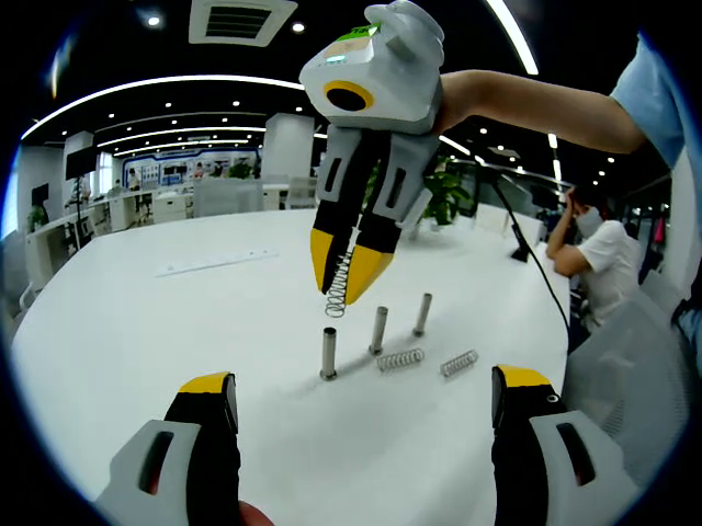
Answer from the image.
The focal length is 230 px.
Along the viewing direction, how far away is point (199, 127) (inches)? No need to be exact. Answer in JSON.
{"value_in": 163}
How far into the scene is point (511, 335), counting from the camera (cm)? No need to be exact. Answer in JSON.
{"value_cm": 30}
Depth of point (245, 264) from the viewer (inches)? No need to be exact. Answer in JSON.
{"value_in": 17}
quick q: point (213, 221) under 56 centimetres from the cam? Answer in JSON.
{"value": false}
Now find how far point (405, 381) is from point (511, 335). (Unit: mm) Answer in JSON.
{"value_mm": 208}
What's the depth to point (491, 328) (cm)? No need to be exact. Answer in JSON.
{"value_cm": 32}
